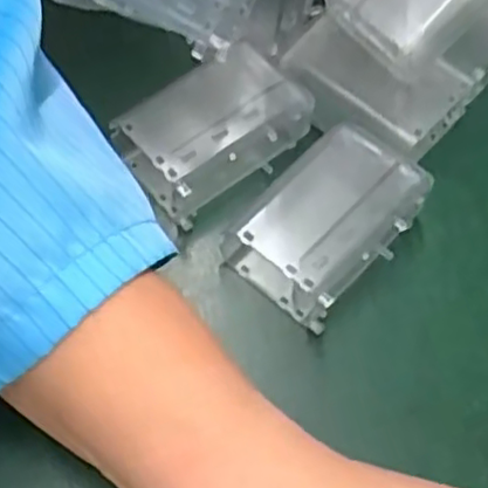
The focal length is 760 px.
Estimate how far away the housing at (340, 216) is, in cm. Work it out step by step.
Opposite edges: (395, 153), (264, 295)
Real size ≈ 6.1 cm
Apparent size = sqrt((395 - 264)^2 + (295 - 153)^2) = 193 px
Depth = focal length * real size / apparent size = 760 * 6.1 / 193 = 24.0 cm
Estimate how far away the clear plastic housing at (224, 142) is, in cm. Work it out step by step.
Opposite edges: (144, 190), (303, 88)
Real size ≈ 6.4 cm
Apparent size = sqrt((303 - 144)^2 + (190 - 88)^2) = 189 px
Depth = focal length * real size / apparent size = 760 * 6.4 / 189 = 25.7 cm
